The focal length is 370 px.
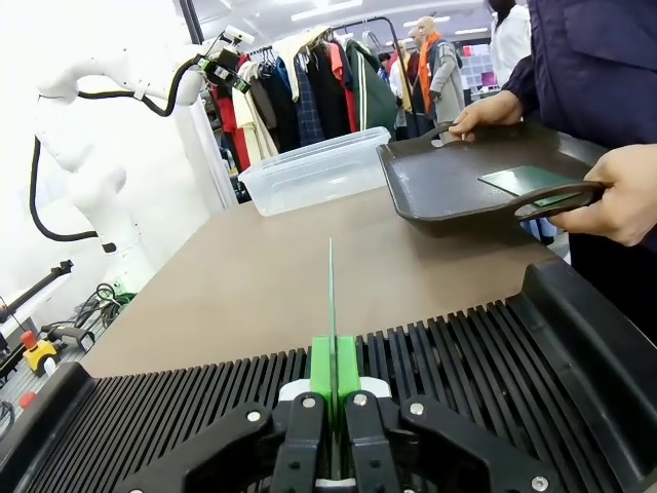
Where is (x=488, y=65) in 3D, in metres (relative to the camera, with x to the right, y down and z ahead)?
(3.746, -4.472, 7.368)

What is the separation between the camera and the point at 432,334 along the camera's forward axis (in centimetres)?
25.5

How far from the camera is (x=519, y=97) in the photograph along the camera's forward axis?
0.549 m

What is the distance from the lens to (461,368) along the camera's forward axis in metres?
0.216

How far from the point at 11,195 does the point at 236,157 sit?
67.07 inches

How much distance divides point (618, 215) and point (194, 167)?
79.03 inches

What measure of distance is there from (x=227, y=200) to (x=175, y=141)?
55.2 centimetres

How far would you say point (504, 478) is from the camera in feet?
0.223

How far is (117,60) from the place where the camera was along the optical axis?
0.777 metres

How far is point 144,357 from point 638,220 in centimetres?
50.7

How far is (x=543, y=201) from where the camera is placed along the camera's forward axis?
0.291 meters

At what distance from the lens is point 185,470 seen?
7.7 cm

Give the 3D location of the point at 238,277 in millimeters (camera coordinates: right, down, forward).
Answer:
(-129, 32, 517)

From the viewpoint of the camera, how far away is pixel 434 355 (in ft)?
0.783

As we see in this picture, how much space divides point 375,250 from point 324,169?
0.972ft

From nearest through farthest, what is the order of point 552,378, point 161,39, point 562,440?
point 562,440, point 552,378, point 161,39

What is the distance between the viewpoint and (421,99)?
10.767 ft

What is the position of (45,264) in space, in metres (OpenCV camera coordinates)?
(-1.995, 0.065, 2.068)

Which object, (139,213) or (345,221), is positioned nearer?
(345,221)

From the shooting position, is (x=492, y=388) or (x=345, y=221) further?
(x=345, y=221)

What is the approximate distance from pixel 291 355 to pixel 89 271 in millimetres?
2354

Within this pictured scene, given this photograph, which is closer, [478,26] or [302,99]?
[302,99]

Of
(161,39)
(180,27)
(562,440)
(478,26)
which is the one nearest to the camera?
(562,440)
